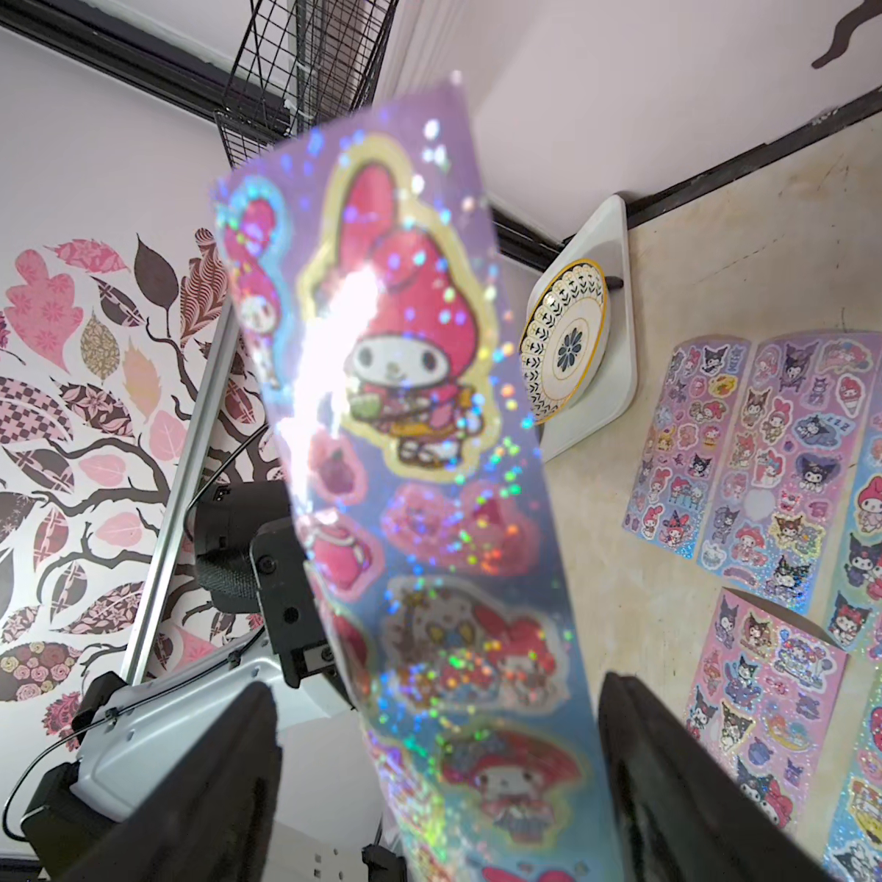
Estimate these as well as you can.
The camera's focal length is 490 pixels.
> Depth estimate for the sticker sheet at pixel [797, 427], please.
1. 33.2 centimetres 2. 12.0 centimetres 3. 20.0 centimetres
1
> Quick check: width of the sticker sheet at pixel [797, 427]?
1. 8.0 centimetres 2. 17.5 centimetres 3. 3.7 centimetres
1
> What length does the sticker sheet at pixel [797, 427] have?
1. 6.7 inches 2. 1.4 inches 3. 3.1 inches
1
